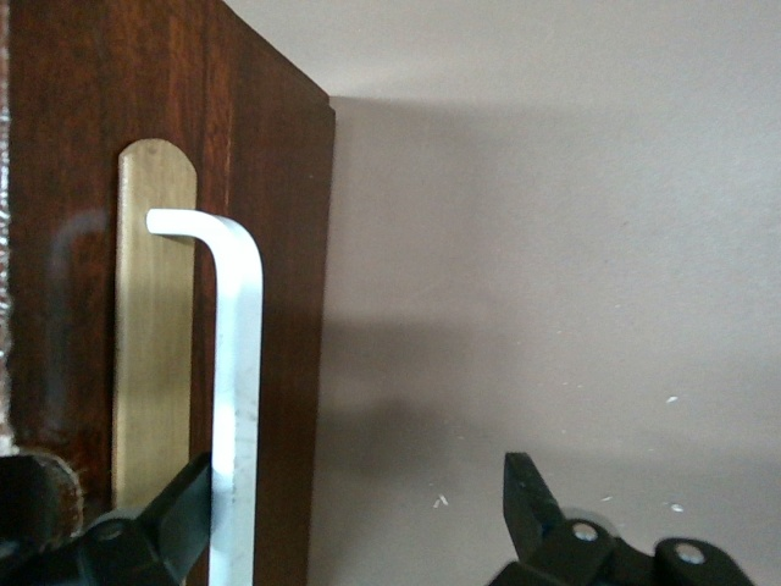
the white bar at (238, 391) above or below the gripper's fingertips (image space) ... above
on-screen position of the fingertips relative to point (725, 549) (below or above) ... above
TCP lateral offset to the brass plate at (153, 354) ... left 0.070 m
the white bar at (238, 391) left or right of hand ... left
